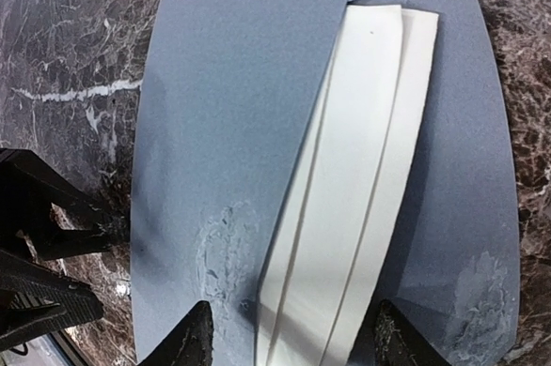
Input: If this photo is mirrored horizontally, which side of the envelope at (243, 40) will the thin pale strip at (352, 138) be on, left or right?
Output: left
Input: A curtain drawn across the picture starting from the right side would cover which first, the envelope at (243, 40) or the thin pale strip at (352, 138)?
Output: the thin pale strip
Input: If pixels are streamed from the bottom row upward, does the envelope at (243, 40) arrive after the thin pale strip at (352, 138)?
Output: yes
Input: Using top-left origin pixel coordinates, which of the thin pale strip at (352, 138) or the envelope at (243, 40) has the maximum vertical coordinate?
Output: the thin pale strip
